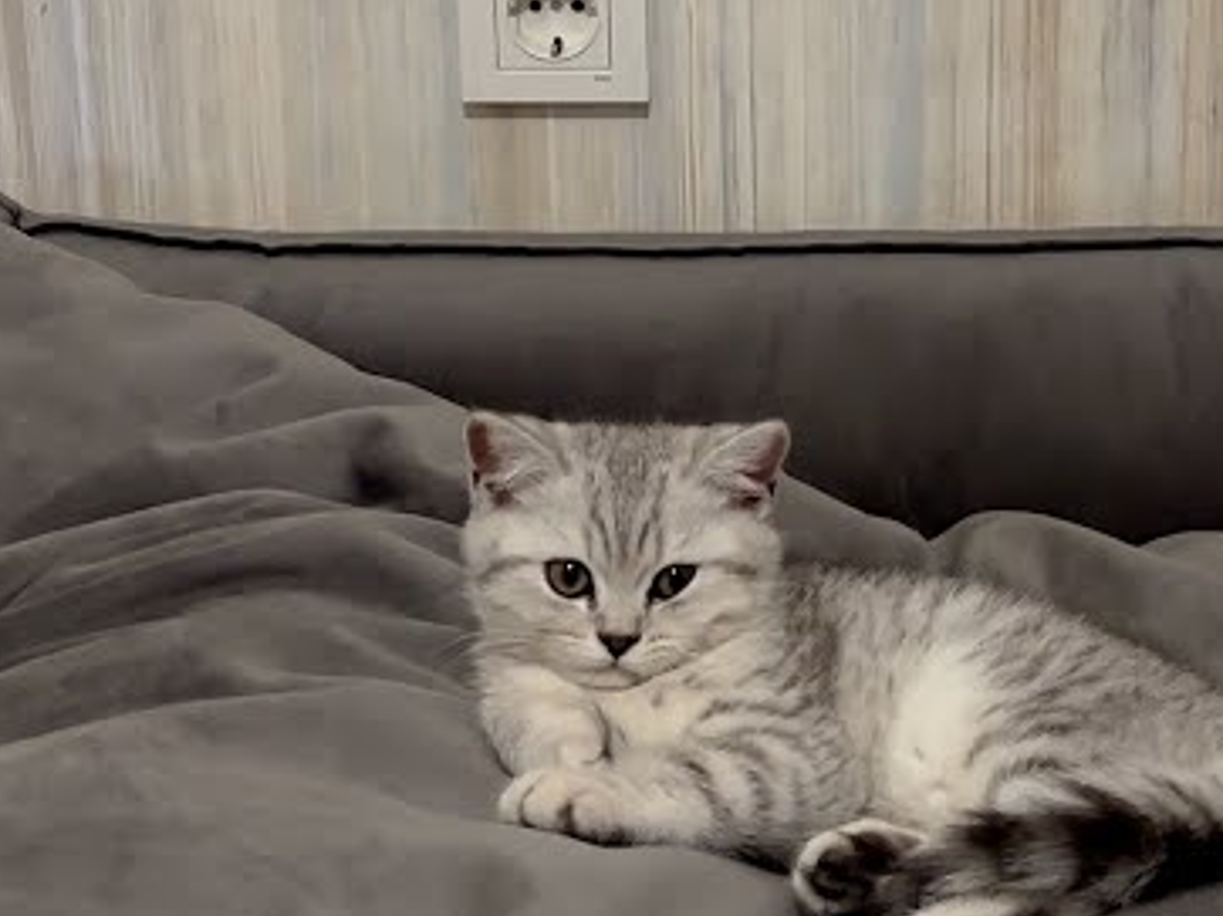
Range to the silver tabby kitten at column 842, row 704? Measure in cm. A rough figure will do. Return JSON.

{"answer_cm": 103}

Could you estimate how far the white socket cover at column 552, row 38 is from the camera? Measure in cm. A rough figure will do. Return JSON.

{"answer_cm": 129}

